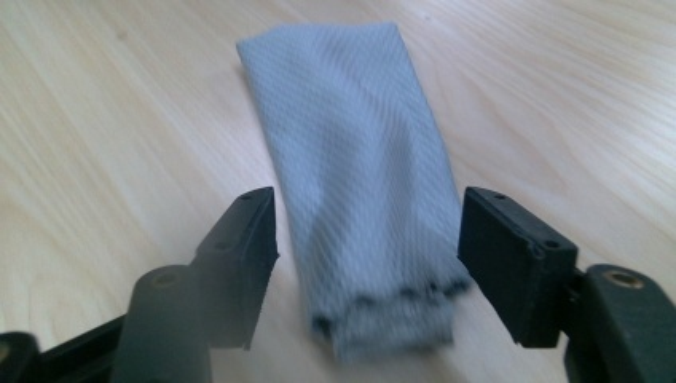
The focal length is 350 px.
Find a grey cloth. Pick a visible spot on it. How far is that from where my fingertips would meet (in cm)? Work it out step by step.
Where the fingertips would meet: pixel (364, 211), depth ≈ 11.2 cm
Grey cloth: pixel (356, 146), depth ≈ 12.3 cm
Ahead = object depth - fingertip depth = 12.3 - 11.2 = 1.1 cm
Right of the fingertips ≈ -0.2 cm
Down from the fingertips ≈ -2.2 cm
Distance = √(ahead² + right² + down²) = √(1.1² + (-0.2)² + (-2.2)²) = 2.5 cm
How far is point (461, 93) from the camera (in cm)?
16.4
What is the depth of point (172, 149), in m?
0.15
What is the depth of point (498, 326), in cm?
11.7
